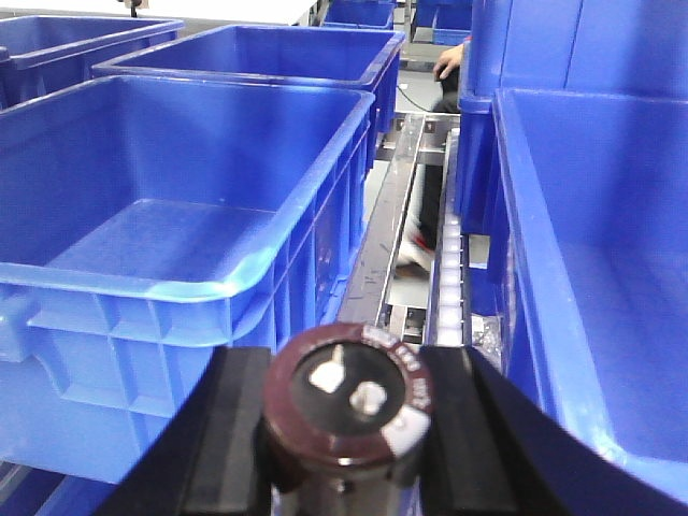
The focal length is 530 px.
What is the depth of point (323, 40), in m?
0.997
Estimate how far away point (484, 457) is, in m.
0.082
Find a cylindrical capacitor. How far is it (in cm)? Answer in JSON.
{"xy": [347, 402], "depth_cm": 8.5}
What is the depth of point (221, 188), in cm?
66.2
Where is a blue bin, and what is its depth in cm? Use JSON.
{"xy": [180, 215], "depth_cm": 64.8}
